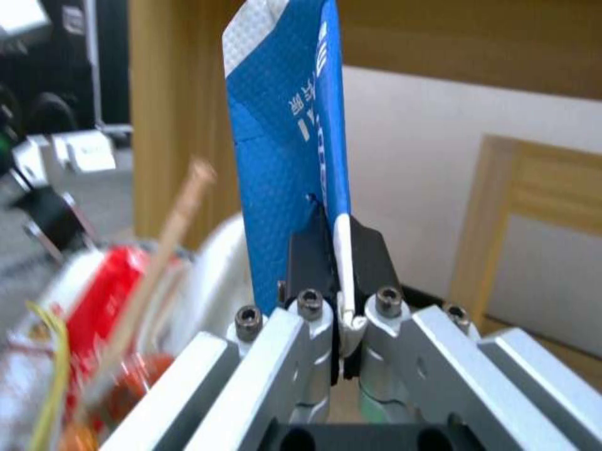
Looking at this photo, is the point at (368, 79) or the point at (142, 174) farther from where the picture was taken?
The point at (368, 79).
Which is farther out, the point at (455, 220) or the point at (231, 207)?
The point at (455, 220).
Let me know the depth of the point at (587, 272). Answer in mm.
Approximately 868 mm.
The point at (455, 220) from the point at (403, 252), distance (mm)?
Approximately 182 mm.
